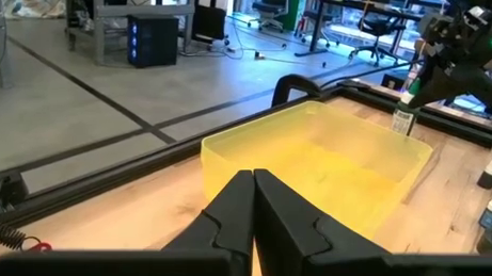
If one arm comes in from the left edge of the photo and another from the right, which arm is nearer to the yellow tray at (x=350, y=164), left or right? right
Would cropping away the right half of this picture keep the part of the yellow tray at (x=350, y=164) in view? no
